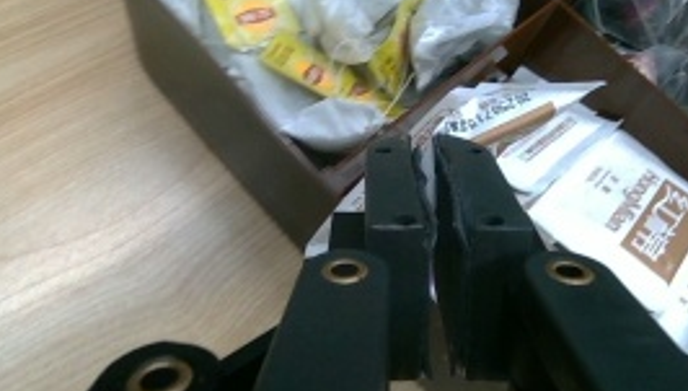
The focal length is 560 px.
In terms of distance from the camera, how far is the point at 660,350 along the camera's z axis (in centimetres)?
5.7

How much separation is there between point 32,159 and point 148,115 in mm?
42

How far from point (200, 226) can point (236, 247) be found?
0.015 metres

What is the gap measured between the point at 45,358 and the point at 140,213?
0.173ft

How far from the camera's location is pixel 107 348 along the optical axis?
184mm

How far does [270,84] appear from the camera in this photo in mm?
176

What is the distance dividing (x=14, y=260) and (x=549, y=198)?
0.586ft

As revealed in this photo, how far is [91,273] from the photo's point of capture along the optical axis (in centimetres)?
19.1

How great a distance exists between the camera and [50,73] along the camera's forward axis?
21.3 cm

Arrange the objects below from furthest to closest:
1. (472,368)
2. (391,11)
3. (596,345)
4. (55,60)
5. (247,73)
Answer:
1. (55,60)
2. (391,11)
3. (247,73)
4. (472,368)
5. (596,345)

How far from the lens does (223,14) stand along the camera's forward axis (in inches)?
7.73

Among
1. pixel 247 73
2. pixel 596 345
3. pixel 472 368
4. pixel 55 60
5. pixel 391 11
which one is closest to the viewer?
pixel 596 345

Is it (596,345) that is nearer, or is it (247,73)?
(596,345)

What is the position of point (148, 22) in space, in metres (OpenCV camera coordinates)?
(-0.063, -0.056, 0.180)

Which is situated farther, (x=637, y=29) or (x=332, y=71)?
(x=637, y=29)

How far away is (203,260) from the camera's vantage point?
0.653 ft

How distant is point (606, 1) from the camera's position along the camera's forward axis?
22.6 centimetres

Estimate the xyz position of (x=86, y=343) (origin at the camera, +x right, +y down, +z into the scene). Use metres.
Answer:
(-0.080, 0.046, 0.183)

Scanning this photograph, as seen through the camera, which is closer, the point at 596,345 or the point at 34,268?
the point at 596,345

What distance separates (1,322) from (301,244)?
0.096 m

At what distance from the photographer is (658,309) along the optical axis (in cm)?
17.5

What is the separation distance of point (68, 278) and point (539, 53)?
196mm

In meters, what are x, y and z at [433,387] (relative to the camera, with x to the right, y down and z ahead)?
(0.030, 0.063, 0.191)
